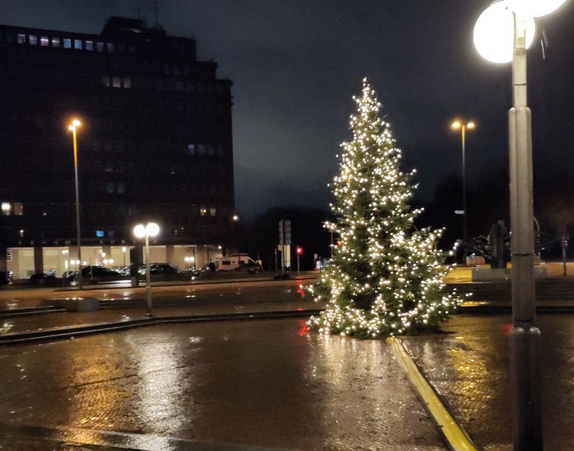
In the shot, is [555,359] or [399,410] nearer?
[399,410]

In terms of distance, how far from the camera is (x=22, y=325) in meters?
19.9

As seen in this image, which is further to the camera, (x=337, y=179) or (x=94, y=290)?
(x=94, y=290)

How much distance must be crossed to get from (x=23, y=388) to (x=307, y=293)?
56.5 ft

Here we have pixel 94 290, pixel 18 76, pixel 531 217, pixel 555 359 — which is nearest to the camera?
pixel 531 217

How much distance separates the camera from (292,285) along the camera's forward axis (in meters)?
31.0

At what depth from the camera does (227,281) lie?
4203 centimetres

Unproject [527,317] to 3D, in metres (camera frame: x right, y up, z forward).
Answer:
(2.25, -0.86, 5.14)

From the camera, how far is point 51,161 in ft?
243

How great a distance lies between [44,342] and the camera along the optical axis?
16312 mm

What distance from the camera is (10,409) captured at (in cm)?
855

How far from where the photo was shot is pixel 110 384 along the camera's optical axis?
997 cm

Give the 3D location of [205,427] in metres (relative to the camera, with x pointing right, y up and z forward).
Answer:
(-1.07, -2.65, 7.21)

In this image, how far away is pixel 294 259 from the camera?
7888cm

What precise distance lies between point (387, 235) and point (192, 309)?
11203 millimetres

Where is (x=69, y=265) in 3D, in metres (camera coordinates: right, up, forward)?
(-29.45, -5.37, 74.44)

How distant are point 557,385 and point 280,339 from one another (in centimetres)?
767

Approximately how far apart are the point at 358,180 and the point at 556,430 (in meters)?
9.17

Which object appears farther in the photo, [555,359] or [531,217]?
[555,359]

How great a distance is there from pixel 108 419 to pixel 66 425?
55cm

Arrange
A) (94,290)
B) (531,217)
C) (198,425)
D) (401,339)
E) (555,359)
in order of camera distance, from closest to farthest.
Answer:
(531,217), (198,425), (555,359), (401,339), (94,290)

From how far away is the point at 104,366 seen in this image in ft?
38.9

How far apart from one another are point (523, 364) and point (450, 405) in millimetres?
2790
